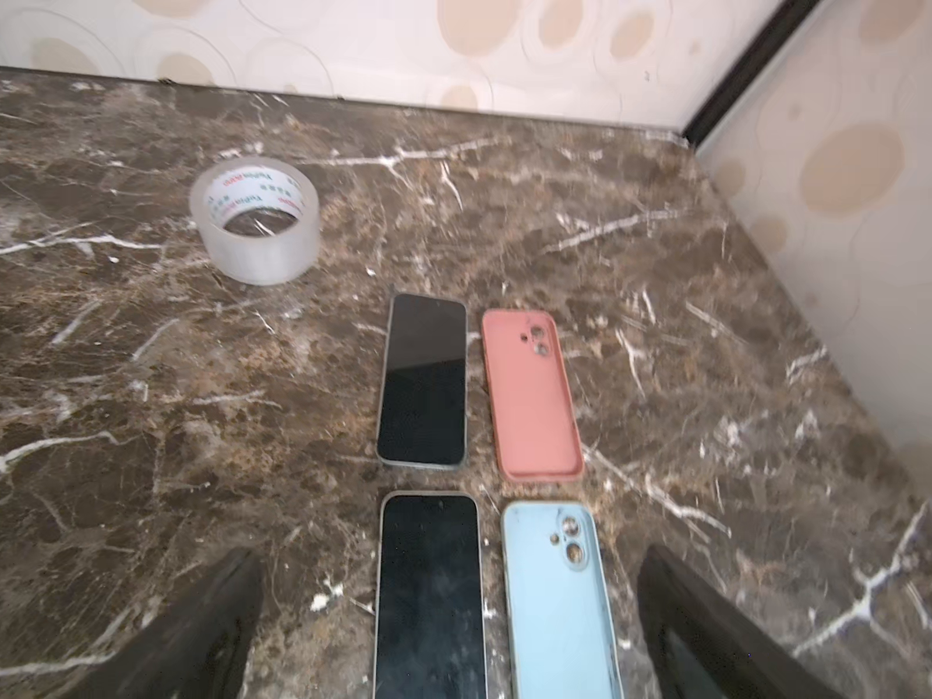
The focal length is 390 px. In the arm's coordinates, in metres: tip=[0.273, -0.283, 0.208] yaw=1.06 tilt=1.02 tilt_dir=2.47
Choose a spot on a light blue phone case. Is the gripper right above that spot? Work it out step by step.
Light blue phone case: at (557, 599)
Spot straight below the gripper: (366, 591)
Offset right in the picture ≈ 0.137 m
Offset up in the picture ≈ -0.005 m
Picture right, in the arm's axes = (cos(yaw), sin(yaw)) = (cos(1.06), sin(1.06)) = (0.489, 0.872)
Picture up, in the arm's axes = (-sin(yaw), cos(yaw)) = (-0.872, 0.489)
Move = offset right * picture right + offset up * picture up = 0.137 * (0.489, 0.872) + (-0.005) * (-0.872, 0.489) = (0.071, 0.117) m
Target = tip + move = (0.273, -0.283) + (0.071, 0.117) = (0.344, -0.166) m
Distance to move = sqrt(0.071^2 + 0.117^2) = 0.137 m
Lined up (within 0.02 m)? 0.137 >= 0.02, so no
